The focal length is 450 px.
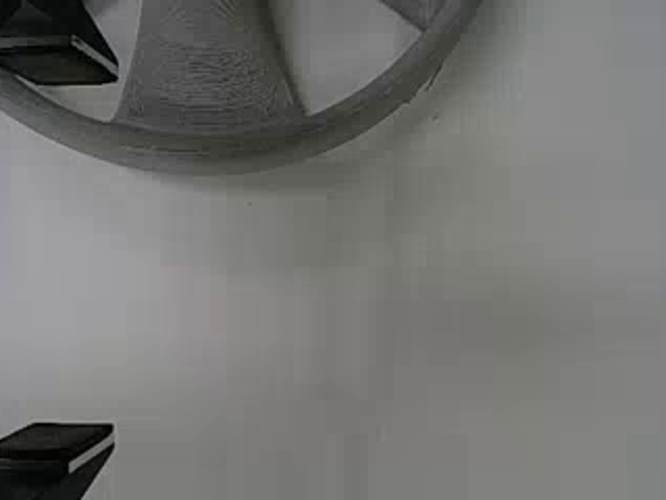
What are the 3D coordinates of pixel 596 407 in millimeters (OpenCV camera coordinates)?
(155, 93, 261)

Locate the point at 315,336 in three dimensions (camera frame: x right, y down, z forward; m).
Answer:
(-0.010, 0.048, 0.249)

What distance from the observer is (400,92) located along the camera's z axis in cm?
20.4

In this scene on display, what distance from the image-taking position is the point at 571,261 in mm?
252

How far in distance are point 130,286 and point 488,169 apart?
20.4 centimetres

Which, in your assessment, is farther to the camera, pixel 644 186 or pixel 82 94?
pixel 644 186

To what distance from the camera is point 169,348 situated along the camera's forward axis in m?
0.24

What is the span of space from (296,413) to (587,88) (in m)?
0.24

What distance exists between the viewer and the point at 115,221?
23.7 centimetres

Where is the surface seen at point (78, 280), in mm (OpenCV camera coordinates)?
(-136, 16, 239)

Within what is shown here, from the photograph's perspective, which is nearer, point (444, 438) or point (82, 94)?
point (82, 94)

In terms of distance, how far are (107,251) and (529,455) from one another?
266 millimetres

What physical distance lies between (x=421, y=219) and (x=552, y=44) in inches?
4.65

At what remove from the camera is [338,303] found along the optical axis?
0.812 ft

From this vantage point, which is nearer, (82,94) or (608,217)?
(82,94)

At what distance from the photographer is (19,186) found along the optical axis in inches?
9.16

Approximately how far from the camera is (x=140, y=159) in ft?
0.66

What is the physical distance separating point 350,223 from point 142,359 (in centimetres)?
13.5

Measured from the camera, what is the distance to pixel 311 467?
25.5 centimetres

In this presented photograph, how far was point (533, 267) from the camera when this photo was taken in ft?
0.82

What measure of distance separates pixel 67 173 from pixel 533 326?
267 mm
